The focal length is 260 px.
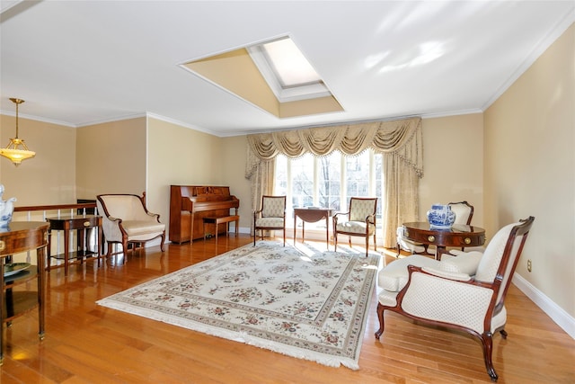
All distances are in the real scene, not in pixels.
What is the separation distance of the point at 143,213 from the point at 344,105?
379cm

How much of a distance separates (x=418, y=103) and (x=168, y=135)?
452 centimetres

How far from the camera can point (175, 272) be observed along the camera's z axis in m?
3.40

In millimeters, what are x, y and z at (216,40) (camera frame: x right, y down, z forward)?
(-652, -1386, 2402)

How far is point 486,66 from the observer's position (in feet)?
9.41

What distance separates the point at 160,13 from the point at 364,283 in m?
3.23

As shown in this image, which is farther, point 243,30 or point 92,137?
point 92,137

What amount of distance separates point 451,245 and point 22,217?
6760mm

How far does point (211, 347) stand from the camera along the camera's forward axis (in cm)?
183

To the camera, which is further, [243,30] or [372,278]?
[372,278]

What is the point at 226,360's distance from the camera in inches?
67.0

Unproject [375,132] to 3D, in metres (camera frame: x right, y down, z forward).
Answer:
(1.67, -1.12, 4.96)

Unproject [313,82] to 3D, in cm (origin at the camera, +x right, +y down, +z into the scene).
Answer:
(44, -190, 457)

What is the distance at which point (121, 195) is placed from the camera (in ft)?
14.1

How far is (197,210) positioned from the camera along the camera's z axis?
16.6 feet

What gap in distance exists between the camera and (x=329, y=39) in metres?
2.37

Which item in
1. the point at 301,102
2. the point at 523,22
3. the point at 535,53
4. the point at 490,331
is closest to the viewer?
the point at 490,331

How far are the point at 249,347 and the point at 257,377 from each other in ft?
1.00

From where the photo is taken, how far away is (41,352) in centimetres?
176

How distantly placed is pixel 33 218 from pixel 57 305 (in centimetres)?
354

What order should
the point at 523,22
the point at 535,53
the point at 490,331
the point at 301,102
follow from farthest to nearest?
the point at 301,102, the point at 535,53, the point at 523,22, the point at 490,331

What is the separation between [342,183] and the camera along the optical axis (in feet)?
17.8

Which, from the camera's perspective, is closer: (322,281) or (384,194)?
(322,281)
